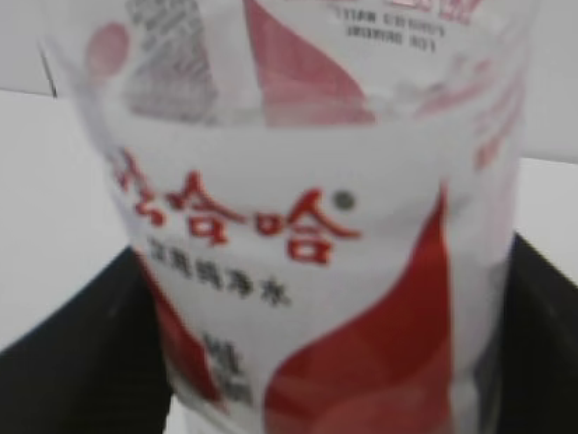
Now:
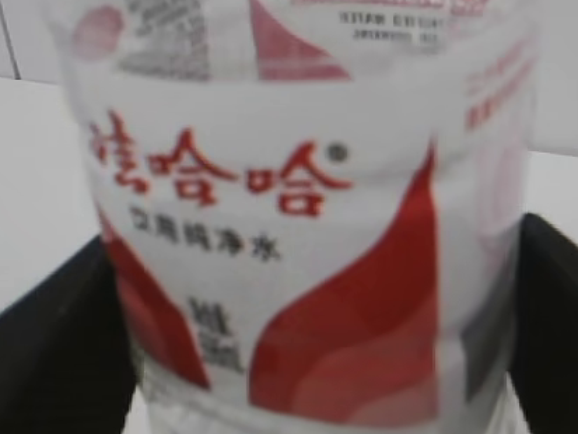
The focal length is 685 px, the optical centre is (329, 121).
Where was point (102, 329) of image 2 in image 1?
on the gripper
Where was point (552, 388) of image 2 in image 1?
on the gripper
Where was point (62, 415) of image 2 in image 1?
on the gripper
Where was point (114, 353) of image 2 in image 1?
on the gripper
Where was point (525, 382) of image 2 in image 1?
on the gripper
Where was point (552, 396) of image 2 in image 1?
on the gripper
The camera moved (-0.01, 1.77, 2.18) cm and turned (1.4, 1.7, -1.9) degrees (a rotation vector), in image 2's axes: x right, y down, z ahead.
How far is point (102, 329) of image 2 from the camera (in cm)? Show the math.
Same point in image 1: it moves with the camera, so can't triangulate
Depth: about 9.8 cm
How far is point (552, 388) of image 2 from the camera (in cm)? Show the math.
Same point in image 1: it moves with the camera, so can't triangulate
Depth: about 9.8 cm
